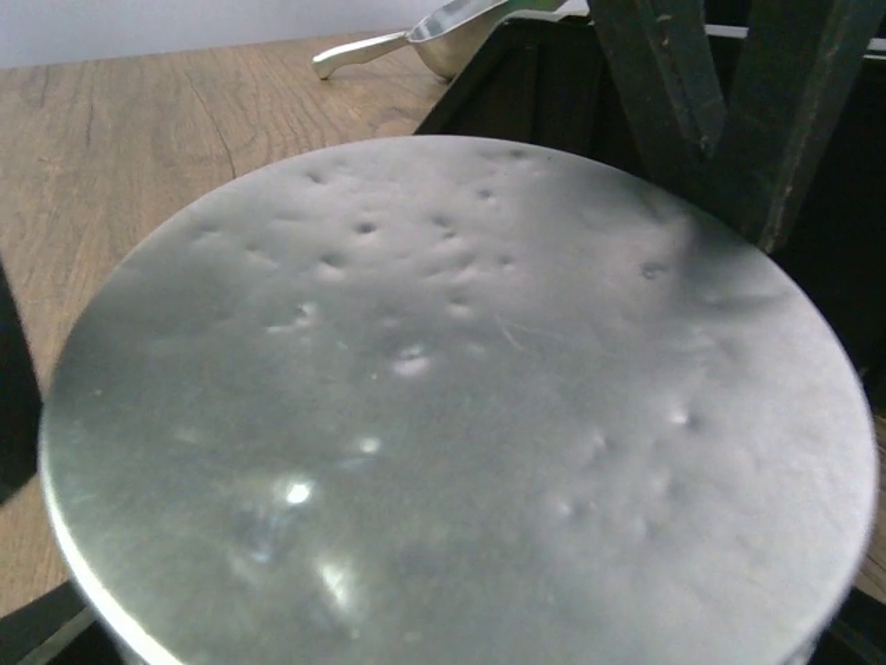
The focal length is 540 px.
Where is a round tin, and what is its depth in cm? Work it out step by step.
Location: (457, 417)
Opposite edges: (47, 400), (864, 400)
Apparent size = 864 - 47 = 817 px
Real size: about 7.7 cm
Depth = focal length * real size / apparent size = 540 * 7.7 / 817 = 5.1 cm
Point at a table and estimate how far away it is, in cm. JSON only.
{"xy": [154, 139], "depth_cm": 28.3}
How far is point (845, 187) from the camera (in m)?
0.111
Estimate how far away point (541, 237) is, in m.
0.070
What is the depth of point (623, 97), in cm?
8.7
